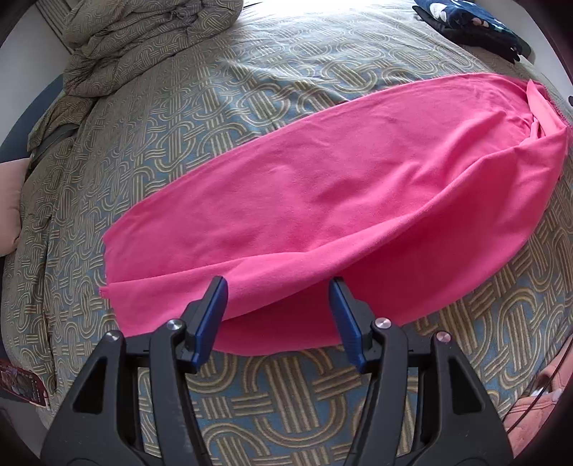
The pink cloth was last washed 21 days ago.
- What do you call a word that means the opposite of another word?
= An antonym
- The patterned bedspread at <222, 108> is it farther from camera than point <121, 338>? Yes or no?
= Yes
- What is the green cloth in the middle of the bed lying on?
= The cloth is pink, not green; it lies on a patterned bedspread.
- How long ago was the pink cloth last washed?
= 21 days ago
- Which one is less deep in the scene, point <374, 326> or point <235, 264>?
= point <374, 326>
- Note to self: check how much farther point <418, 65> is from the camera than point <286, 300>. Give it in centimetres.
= 7.4
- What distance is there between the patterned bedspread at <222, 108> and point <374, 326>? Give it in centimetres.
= 29.5
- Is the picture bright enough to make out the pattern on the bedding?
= Yes, the scene is well lit and the pattern shows clearly.
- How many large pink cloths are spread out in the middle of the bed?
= One
